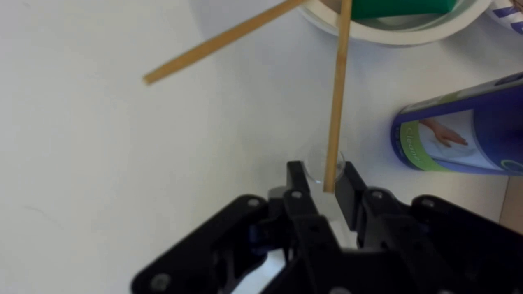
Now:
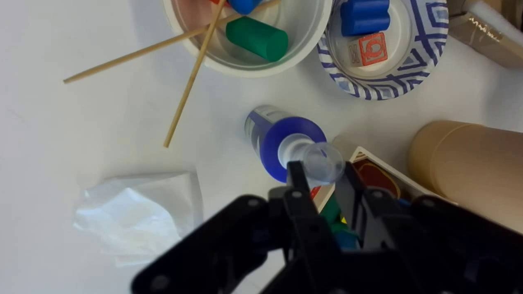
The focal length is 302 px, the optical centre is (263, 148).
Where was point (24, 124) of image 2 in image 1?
[53, 222]
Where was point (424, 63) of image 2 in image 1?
out of view
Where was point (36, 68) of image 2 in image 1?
[64, 125]
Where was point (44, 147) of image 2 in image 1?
[90, 253]
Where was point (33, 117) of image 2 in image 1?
[67, 207]
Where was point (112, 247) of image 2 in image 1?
out of view
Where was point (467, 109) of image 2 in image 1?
out of view
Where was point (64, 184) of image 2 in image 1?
out of view
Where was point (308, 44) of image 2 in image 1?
out of view
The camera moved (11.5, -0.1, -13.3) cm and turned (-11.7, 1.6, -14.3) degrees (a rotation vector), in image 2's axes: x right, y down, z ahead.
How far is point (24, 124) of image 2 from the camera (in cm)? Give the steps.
Match in image 1: (53, 222)
Lens distortion: small
Corrected for the turn = (53, 222) rotated by (11.7, -1.6, 14.3) degrees = (38, 105)
Shift in y = 105 − 124 = -19 px
Pixels from centre = 105 − 148 = -43 px
Depth = (focal length × move down − pixels from centre × move ahead) / shift = (302 × (-0.1) − (-43) × (-13.3)) / (-19) = (-30.2 − 571.9) / (-19) = -602.1 / (-19) = 31.7 cm
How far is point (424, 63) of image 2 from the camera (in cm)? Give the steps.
Match in image 1: out of view, so can't triangulate
Depth by eye ≈ 34.6 cm
